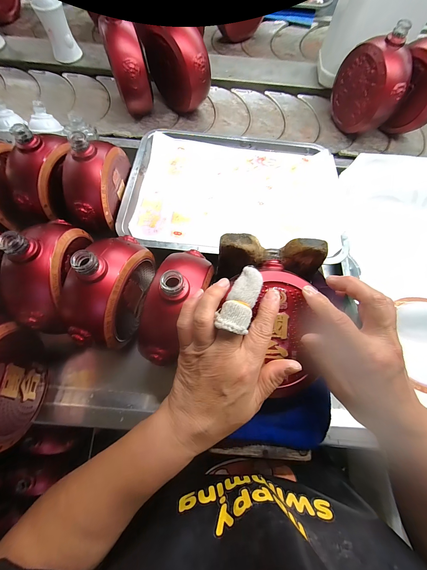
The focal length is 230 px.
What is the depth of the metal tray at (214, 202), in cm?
39.6
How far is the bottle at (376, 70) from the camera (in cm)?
44.6
